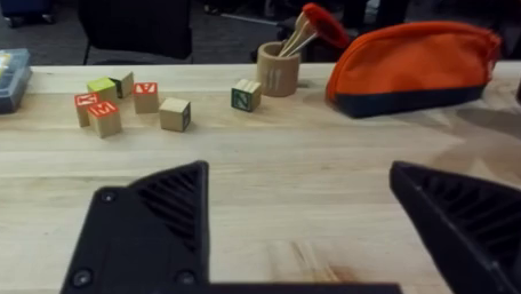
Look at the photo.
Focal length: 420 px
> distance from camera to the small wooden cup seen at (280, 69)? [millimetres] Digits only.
559
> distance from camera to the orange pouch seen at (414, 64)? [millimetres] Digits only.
534
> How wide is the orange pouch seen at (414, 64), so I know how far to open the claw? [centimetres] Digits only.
11.3
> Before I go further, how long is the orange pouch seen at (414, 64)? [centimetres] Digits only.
23.4
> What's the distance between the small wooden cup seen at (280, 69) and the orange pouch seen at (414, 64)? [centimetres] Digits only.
16.9
